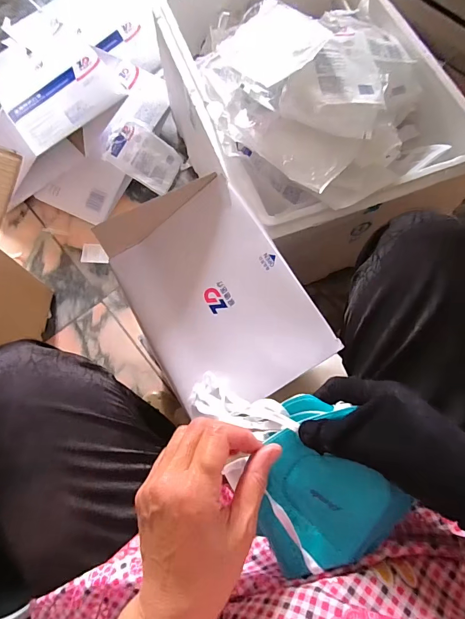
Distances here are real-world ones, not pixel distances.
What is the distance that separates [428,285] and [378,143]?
0.992ft

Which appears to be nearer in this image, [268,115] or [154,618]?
[154,618]

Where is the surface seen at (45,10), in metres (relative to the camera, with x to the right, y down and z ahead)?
(-0.577, -0.926, 1.131)

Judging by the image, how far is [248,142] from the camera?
1.815ft

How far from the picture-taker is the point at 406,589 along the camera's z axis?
0.27 meters

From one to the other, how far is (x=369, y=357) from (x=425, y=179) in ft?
1.15

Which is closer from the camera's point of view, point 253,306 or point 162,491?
point 162,491

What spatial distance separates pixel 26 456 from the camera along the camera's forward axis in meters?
0.33

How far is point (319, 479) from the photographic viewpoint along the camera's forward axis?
286mm

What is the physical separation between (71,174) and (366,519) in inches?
36.83

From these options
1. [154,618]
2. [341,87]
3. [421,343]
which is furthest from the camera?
[341,87]

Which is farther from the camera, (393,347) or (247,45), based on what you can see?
(247,45)

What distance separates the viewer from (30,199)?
91.5cm

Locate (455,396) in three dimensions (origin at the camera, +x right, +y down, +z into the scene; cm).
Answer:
(20.6, 8.1, 33.8)

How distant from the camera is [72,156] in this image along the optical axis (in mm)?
893

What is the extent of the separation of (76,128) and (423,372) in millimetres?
883

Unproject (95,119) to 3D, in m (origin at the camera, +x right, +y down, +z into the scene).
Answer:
(-0.329, -0.455, 0.875)

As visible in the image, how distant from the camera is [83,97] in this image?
0.85 metres

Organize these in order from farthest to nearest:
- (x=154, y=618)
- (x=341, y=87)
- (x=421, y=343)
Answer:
(x=341, y=87), (x=421, y=343), (x=154, y=618)

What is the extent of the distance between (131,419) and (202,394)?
0.271 ft

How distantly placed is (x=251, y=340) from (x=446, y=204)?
2.383ft

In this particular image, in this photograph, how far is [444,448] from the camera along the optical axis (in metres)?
0.24

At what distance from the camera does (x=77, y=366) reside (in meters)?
0.40
